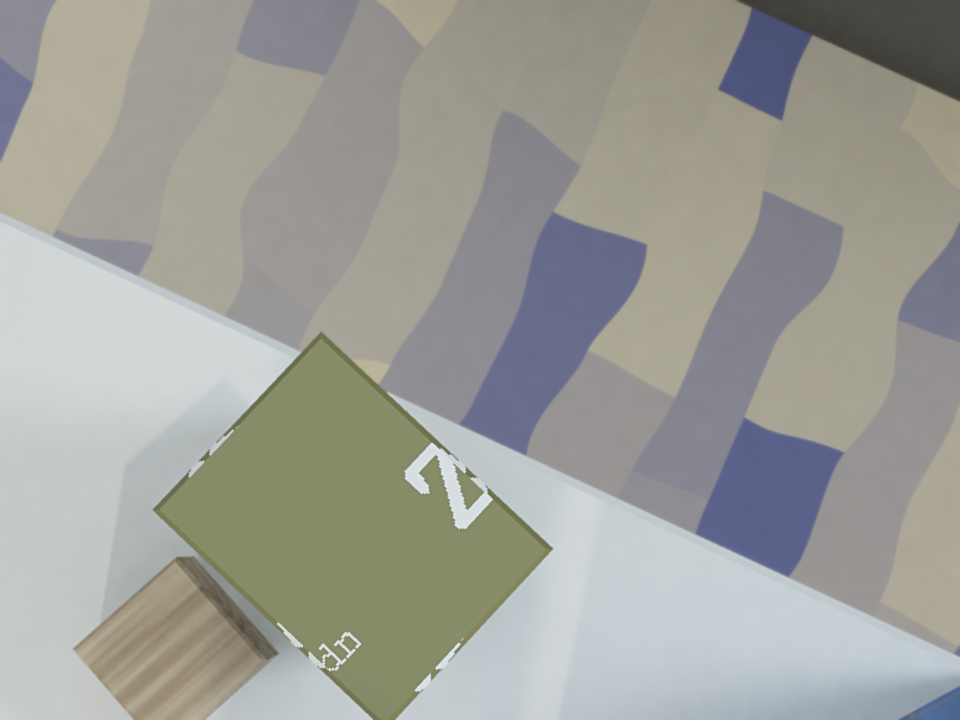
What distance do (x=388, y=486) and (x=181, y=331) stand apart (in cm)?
20.0

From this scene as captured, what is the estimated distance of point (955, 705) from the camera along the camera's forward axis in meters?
0.441

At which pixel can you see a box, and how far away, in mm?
[353,530], 278 mm

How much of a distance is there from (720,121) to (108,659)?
2.814ft

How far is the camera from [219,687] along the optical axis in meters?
0.432

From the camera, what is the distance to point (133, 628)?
1.422 feet

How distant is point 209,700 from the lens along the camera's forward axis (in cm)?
43.2

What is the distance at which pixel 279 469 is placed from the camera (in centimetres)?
27.8

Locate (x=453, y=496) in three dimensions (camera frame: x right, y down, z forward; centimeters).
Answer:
(-0.4, 1.9, 27.8)

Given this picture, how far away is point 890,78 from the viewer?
1237 mm

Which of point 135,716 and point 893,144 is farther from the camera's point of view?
point 893,144

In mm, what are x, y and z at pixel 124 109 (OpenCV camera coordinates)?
(-215, -151, 1234)

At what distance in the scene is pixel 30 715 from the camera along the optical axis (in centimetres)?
46.1

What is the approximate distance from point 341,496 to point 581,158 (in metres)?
0.967

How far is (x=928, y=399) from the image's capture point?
1219 millimetres

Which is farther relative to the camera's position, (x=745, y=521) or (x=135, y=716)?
(x=745, y=521)

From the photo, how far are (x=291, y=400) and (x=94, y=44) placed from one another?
100.0 centimetres

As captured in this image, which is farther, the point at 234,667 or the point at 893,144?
the point at 893,144
